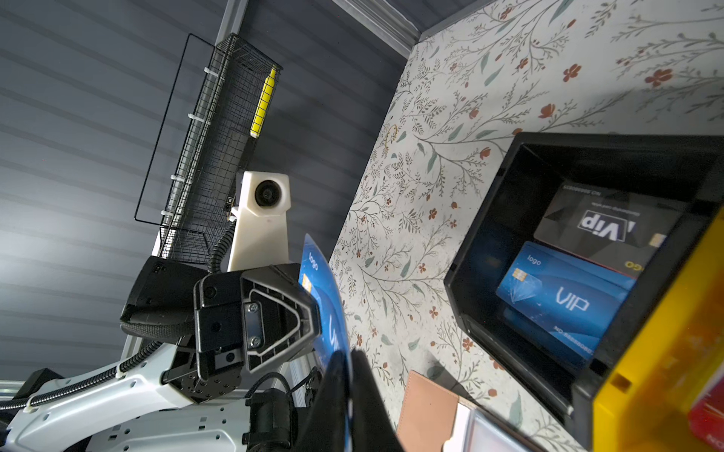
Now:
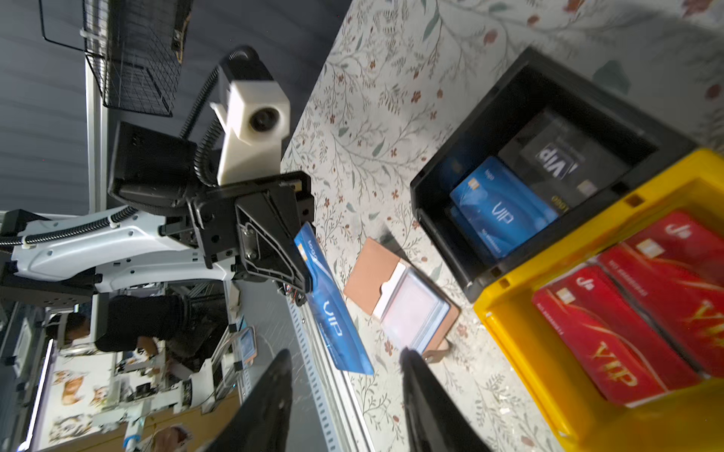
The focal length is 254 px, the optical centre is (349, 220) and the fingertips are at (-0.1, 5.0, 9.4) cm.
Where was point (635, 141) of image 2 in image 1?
[685, 165]
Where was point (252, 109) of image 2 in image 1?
[258, 181]
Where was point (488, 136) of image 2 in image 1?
[515, 219]
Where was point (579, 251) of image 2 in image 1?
[701, 309]
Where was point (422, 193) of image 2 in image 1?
[462, 292]
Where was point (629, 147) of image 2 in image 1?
[681, 176]
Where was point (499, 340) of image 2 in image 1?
out of view
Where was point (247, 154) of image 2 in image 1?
[256, 236]
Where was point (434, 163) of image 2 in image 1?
[463, 252]
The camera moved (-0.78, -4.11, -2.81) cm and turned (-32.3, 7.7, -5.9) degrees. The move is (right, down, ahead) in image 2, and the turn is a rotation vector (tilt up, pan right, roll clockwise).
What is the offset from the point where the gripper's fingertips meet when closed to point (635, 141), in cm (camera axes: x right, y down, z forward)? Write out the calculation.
Match in image 1: (685, 165)
Lens distortion: small
With the camera's turn undone = (685, 165) rotated by (32.3, -7.7, 5.9) degrees = (687, 45)
Shift in y = 45 - 141 = -96 px
Pixels from centre = 45 - 220 = -175 px
Depth = (focal length * move down - pixels from centre * move ahead) / shift = (254 * (-4.11) - (-175) * (-2.81)) / (-96) = (-1043.94 - 491.75) / (-96) = -1535.69 / (-96) = 16.0 cm
Right of the camera ≈ 18.1 cm
Down from the camera ≈ -4.7 cm
From the fingertips = (right, down, depth) - fingertips = (18.1, -4.7, 16.0) - (-0.1, 5.0, 9.4) = (18.2, -9.7, 6.6) cm
Between the fingers? no
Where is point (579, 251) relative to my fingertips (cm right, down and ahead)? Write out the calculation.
Match in image 1: (701, 309)
Lens distortion: small
With the camera's turn undone = (701, 309) rotated by (32.3, -7.7, 5.9) degrees = (600, 187)
Shift in y = 187 - 251 = -64 px
Pixels from centre = 187 - 220 = -33 px
Depth = (focal length * move down - pixels from centre * move ahead) / shift = (254 * (-4.11) - (-33) * (-2.81)) / (-64) = (-1043.94 - 92.73) / (-64) = -1136.67 / (-64) = 17.8 cm
Right of the camera ≈ 16.2 cm
Down from the camera ≈ 2.0 cm
From the fingertips = (right, down, depth) - fingertips = (16.2, 2.0, 17.8) - (-0.1, 5.0, 9.4) = (16.3, -3.0, 8.4) cm
Between the fingers? no
